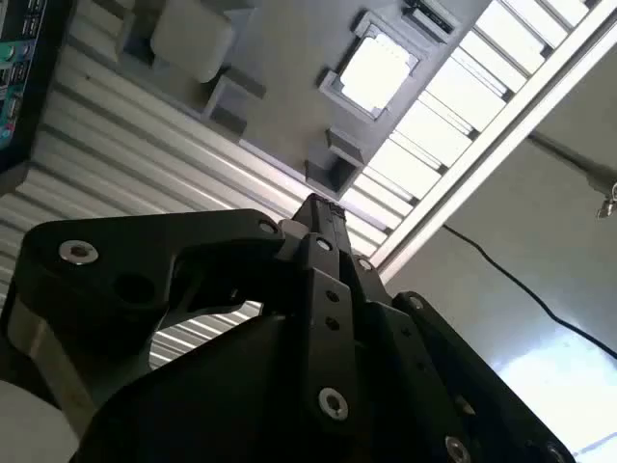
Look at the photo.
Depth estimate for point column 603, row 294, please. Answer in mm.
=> 1559
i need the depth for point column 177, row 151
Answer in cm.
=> 34.0
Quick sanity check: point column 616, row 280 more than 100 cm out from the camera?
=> Yes.
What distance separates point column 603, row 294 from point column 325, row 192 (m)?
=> 1.756
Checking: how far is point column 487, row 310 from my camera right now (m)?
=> 1.600
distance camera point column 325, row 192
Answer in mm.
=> 317
